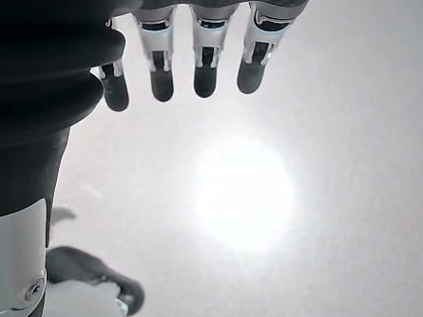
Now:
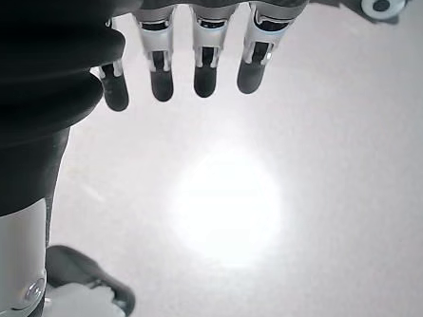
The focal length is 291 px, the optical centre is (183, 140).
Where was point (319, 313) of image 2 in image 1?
[336, 286]
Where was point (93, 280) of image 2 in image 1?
[97, 277]
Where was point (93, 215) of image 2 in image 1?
[92, 213]
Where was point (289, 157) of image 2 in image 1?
[287, 130]
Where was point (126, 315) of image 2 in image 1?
[133, 309]
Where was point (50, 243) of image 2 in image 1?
[53, 244]
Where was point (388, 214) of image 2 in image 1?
[397, 176]
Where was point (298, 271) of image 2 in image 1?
[310, 246]
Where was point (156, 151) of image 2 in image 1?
[148, 140]
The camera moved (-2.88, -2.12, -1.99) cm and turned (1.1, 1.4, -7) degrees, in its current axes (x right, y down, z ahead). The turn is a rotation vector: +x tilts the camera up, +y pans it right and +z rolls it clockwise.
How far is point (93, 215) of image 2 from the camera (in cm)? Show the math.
Same point in image 1: (92, 213)
Lens distortion: small
Without the rotation = (92, 213) rotated by (-1.1, -1.4, 7) degrees = (75, 207)
Disparity in x = 75 - 93 = -18 px
Pixels from centre = 75 - 183 = -108 px
Depth = (focal length · move right - pixels from centre · move ahead) / disparity = (291 · (-2.88) - (-108) · (-1.99)) / (-18) = (-838.08 - 214.92) / (-18) = -1053 / (-18) = 58.5 cm
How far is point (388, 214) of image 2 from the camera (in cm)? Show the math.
Same point in image 1: (397, 176)
Lens distortion: small
Without the rotation = (397, 176) rotated by (-1.1, -1.4, 7) degrees = (381, 206)
Disparity in y = 206 - 214 = -8 px, too small to triangulate
Depth by eye ≈ 67.6 cm
